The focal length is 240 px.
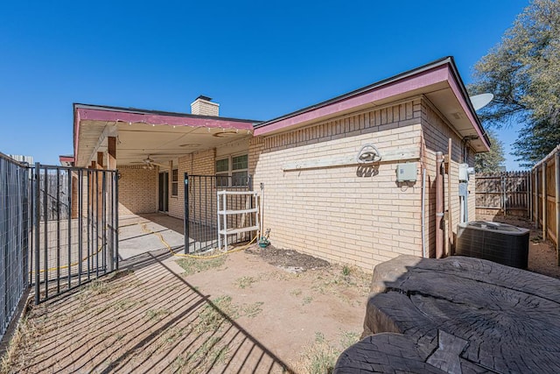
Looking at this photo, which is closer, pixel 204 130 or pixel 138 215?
pixel 204 130

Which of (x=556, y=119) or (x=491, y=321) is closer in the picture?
(x=491, y=321)

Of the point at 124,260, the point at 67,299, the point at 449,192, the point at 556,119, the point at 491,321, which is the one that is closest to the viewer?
the point at 491,321

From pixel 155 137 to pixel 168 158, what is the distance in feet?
18.3

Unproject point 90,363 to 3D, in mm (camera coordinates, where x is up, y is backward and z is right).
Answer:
(-1505, -2020, -1613)

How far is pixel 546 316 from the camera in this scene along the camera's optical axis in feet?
3.42

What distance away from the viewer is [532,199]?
376 inches

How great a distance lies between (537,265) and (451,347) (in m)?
5.67

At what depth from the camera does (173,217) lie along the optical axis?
1112cm

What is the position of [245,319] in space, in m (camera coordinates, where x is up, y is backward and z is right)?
(-1.51, -2.71, -0.39)

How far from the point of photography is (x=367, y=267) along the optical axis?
388 cm

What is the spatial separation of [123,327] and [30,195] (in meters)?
2.23

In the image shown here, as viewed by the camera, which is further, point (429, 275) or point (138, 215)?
point (138, 215)

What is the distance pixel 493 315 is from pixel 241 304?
2.62 meters

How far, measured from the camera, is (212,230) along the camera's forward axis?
755cm

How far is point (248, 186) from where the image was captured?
618 cm

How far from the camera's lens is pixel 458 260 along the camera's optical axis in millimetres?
1790

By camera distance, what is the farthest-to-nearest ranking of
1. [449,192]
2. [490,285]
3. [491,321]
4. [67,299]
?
[449,192], [67,299], [490,285], [491,321]

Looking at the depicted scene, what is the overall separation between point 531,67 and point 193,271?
17.6 metres

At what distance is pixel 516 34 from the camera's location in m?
13.0

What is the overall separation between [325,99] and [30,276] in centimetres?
530

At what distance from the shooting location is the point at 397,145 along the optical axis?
358cm

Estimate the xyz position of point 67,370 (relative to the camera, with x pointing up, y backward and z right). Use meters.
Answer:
(-1.51, -1.95, -1.74)
